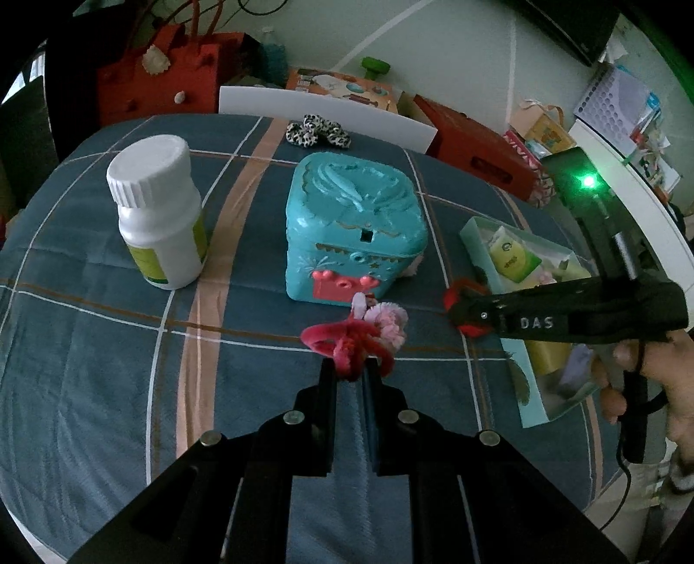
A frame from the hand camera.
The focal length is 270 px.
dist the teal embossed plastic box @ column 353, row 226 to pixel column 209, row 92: 44.7 cm
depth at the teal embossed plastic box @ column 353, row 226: 13.0 cm
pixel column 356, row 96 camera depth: 43.0 cm
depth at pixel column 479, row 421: 18.0 cm
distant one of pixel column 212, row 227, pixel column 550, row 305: pixel column 212, row 227
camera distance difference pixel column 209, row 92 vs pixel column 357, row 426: 15.9 cm
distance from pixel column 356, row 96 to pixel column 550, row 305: 53.2 cm
